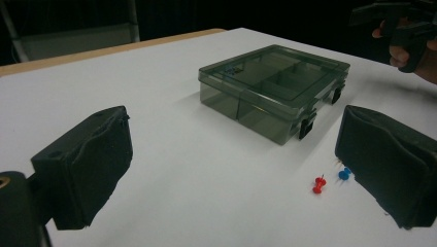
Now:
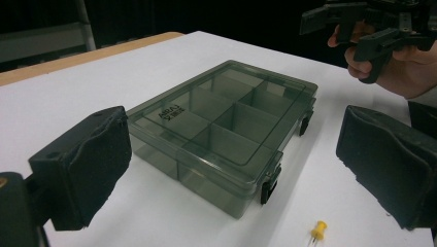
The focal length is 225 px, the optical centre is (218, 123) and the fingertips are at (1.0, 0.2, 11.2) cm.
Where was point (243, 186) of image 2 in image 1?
[290, 112]
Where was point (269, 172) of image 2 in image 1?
[308, 111]
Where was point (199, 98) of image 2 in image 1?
[251, 66]
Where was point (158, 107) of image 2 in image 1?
[224, 67]
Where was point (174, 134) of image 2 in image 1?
[239, 82]
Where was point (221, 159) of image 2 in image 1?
[273, 96]
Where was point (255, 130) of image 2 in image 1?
[295, 86]
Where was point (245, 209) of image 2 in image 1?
[287, 140]
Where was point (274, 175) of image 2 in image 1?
[311, 115]
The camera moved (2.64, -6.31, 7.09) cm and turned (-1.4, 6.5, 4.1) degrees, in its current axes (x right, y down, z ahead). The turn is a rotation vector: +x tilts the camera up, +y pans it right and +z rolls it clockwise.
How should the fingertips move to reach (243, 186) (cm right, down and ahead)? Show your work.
Same point in image 1: (290, 112)
Lens distortion: small
Corrected for the turn = (290, 112) rotated by (1.4, -6.5, -4.1) degrees = (262, 103)
Shift in y = 103 - 186 = -83 px
Pixels from centre = 103 - 123 = -20 px
Depth = (focal length × move down - pixels from centre × move ahead) / shift = (225 × (-6.31) - (-20) × 7.09) / (-83) = (-1419.75 - (-141.8)) / (-83) = -1277.95 / (-83) = 15.4 cm
Right of the camera = (x - centre x) × depth / focal length = (243 - 218) × 15.4 / 225 = 1.7 cm
Down from the camera = (y - centre y) × depth / focal length = (186 - 123) × 15.4 / 225 = 4.3 cm
Offset = (right, down, depth) - fingertips = (1.7, 4.3, 15.4) - (1.0, 0.2, 11.2) = (0.7, 4.1, 4.2) cm
Is that point where the fingertips would close? no
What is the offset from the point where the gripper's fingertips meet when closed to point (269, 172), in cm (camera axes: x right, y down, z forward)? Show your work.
Same point in image 1: (308, 111)
Lens distortion: small
Corrected for the turn = (308, 111) rotated by (1.4, -6.5, -4.1) degrees = (278, 101)
Shift in y = 101 - 172 = -71 px
Pixels from centre = 101 - 123 = -22 px
Depth = (focal length × move down - pixels from centre × move ahead) / shift = (225 × (-6.31) - (-22) × 7.09) / (-71) = (-1419.75 - (-155.98)) / (-71) = -1263.77 / (-71) = 17.8 cm
Right of the camera = (x - centre x) × depth / focal length = (269 - 218) × 17.8 / 225 = 4.0 cm
Down from the camera = (y - centre y) × depth / focal length = (172 - 123) × 17.8 / 225 = 3.9 cm
Offset = (right, down, depth) - fingertips = (4.0, 3.9, 17.8) - (1.0, 0.2, 11.2) = (3.0, 3.7, 6.6) cm
Is that point where the fingertips would close? no
